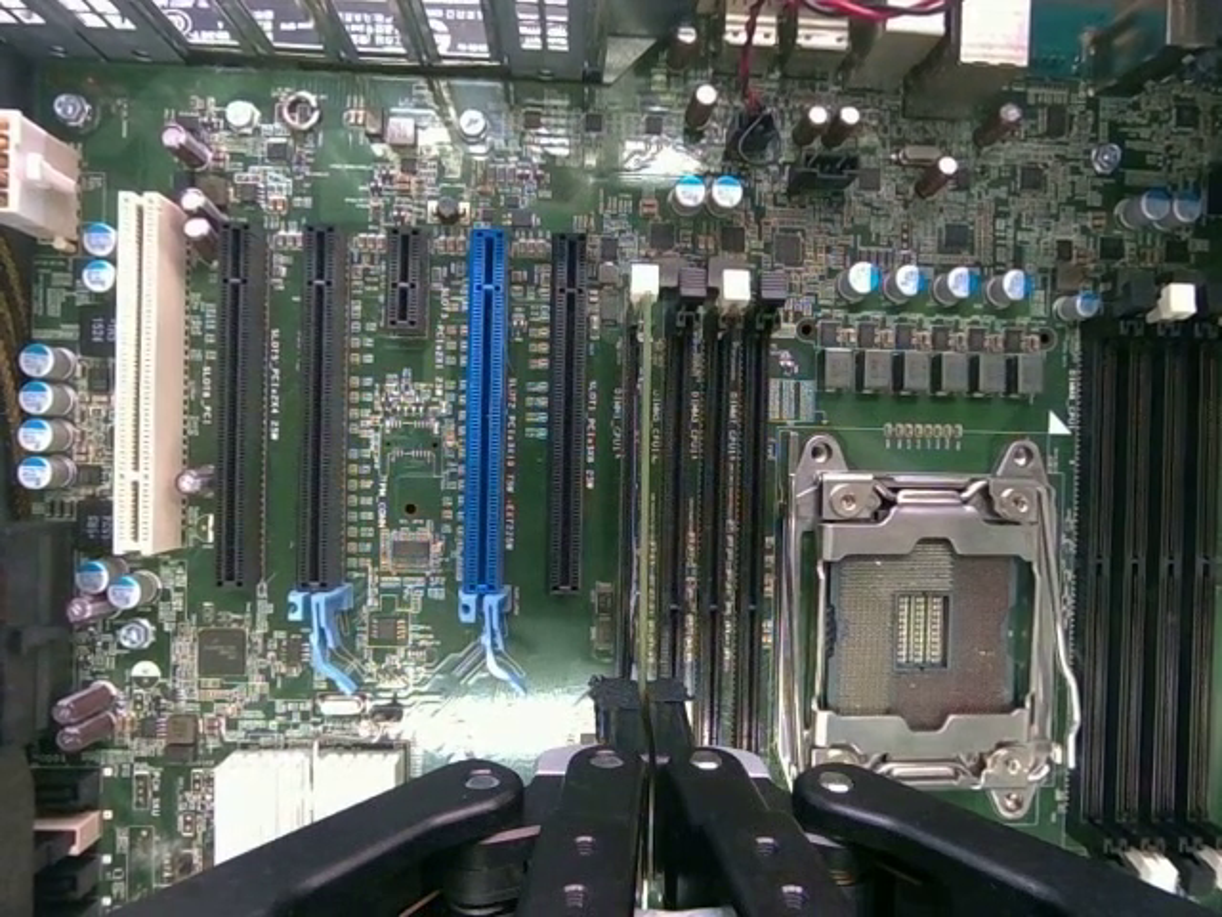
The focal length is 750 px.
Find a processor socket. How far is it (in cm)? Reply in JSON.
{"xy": [923, 654], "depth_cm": 20.0}
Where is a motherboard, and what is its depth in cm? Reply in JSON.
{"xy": [455, 402], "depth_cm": 19.5}
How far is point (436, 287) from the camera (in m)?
0.194
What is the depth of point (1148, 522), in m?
0.204
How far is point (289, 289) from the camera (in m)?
0.192
